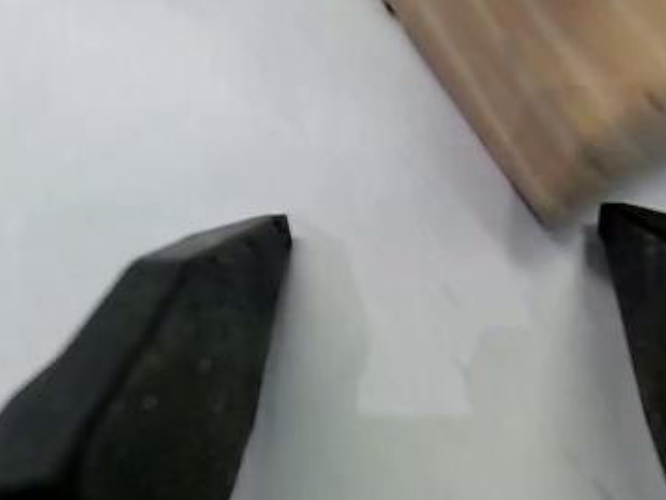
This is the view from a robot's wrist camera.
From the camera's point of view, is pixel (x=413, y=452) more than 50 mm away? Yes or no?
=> yes
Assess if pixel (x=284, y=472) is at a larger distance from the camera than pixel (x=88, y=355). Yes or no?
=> yes
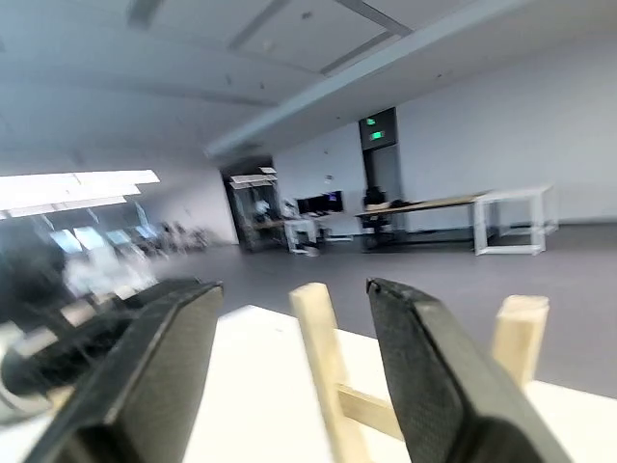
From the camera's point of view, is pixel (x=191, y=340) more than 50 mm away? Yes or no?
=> yes
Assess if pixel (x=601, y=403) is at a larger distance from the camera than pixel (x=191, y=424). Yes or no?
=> yes
